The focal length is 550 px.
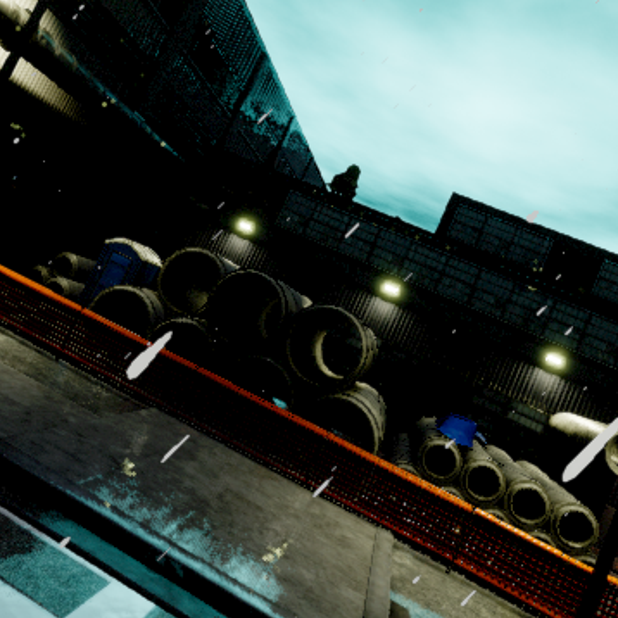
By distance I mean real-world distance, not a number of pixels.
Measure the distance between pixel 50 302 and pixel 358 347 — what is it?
1098cm

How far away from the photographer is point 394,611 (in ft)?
27.0

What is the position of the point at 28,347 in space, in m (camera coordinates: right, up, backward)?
(-6.18, -0.77, -12.31)

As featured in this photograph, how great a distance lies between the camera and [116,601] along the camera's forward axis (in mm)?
5752

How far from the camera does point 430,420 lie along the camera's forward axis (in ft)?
58.6

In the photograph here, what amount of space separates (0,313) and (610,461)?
48.2 feet

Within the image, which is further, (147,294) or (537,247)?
(537,247)

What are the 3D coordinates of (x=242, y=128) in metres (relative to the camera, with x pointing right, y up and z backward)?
(-3.81, 10.46, -30.66)

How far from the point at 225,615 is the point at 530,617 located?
677 centimetres

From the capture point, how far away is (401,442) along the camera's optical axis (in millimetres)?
17279

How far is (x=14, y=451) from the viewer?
705cm

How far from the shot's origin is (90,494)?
6901 millimetres

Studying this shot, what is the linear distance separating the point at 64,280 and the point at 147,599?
559 inches

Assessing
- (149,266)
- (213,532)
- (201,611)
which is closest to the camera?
(201,611)

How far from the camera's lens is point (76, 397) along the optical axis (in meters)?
10.6

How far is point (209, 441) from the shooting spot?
11.3m

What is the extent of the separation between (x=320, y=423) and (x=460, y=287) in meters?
7.29

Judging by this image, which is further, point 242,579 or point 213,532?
point 213,532

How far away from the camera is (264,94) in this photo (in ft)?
102

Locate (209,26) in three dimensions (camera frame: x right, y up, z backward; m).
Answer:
(-4.34, 12.42, -22.96)

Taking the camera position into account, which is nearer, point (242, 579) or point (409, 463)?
point (242, 579)

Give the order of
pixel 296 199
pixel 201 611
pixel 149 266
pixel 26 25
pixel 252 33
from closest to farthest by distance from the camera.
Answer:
pixel 201 611 < pixel 26 25 < pixel 149 266 < pixel 296 199 < pixel 252 33

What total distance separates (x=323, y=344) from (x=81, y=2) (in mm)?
13793
